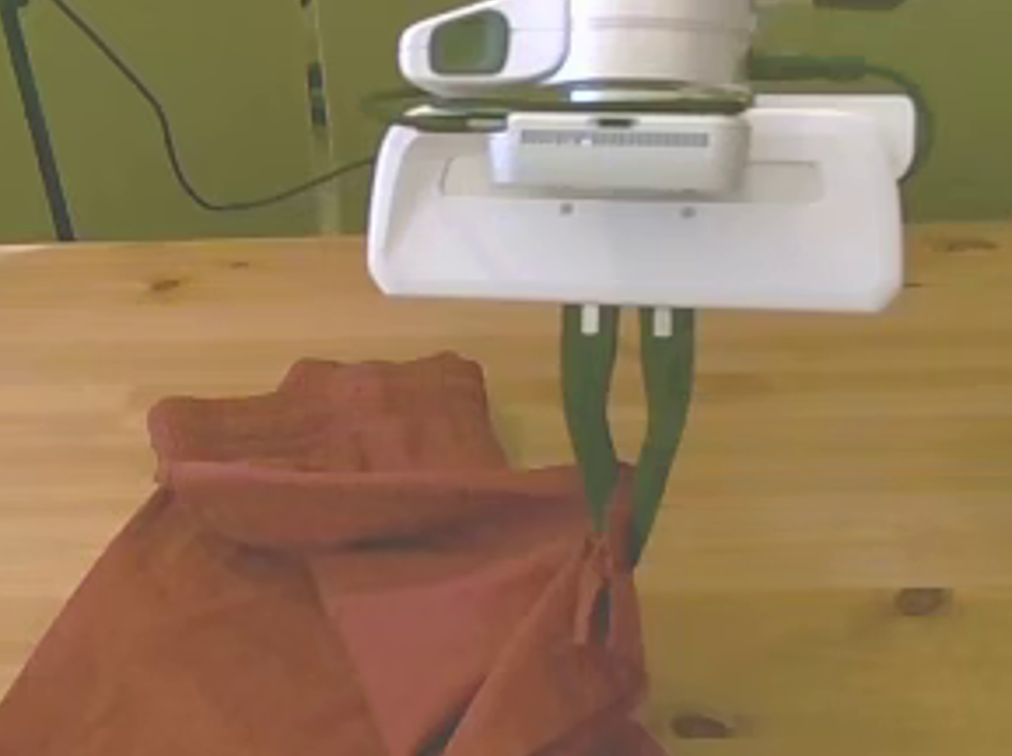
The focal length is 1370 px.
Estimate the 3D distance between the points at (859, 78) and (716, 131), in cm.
5.7
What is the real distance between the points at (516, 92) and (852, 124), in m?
0.12
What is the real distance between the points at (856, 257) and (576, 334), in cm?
10.6
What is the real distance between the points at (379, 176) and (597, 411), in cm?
12.2
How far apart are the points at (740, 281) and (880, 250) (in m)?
0.05
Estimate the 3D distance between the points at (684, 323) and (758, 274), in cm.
3.3
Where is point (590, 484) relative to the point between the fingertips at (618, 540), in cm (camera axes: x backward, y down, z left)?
1.0, -2.3, 1.2
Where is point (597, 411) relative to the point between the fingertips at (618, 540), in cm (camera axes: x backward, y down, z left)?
1.3, -5.1, 0.9
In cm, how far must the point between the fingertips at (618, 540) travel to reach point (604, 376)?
6.6
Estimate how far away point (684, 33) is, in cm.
47.8
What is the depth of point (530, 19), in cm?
49.0
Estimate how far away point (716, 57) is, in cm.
48.5
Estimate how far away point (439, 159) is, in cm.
51.9
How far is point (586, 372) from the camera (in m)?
0.52
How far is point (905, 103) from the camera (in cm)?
49.8
